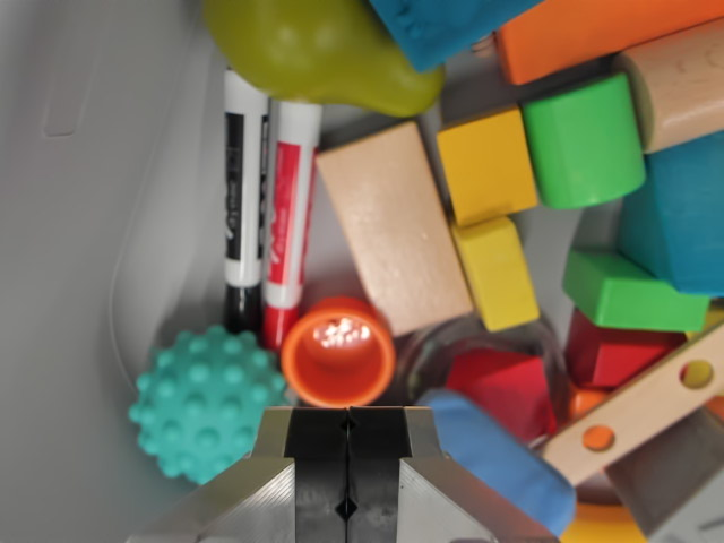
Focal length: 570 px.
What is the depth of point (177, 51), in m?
0.22
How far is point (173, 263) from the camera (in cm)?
27.6
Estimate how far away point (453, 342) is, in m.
0.28
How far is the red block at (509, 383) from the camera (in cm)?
25.6
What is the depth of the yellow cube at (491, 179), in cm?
22.8
